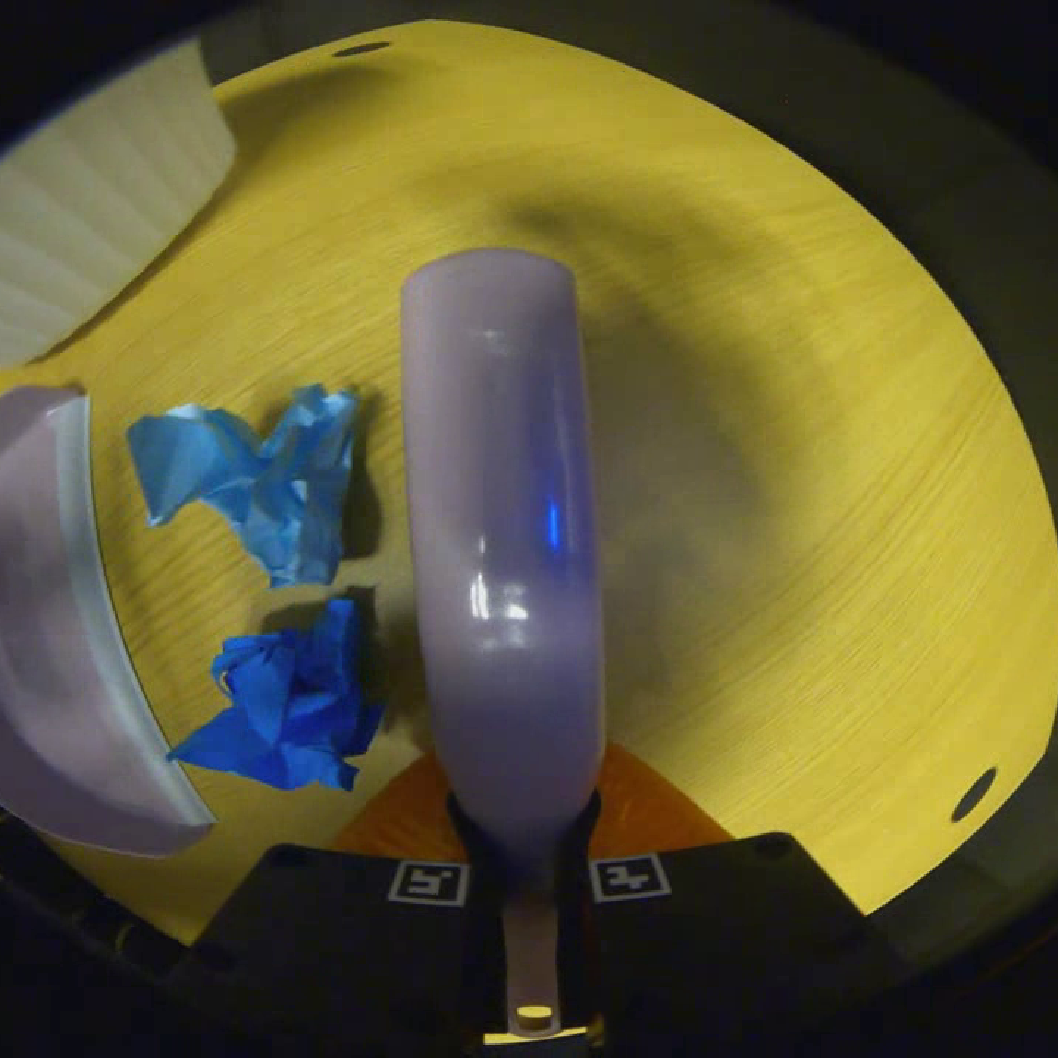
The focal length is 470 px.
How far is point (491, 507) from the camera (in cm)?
8.6
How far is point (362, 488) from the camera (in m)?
0.136
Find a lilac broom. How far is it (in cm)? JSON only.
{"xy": [500, 557], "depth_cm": 8.6}
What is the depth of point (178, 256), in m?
0.126
